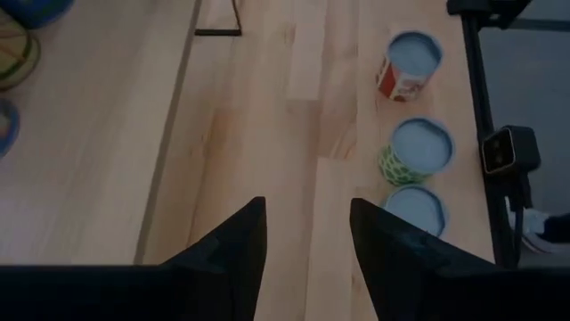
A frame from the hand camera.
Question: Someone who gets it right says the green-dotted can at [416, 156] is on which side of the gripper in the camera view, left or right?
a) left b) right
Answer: b)

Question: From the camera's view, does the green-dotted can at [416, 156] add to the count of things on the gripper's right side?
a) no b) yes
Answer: b)

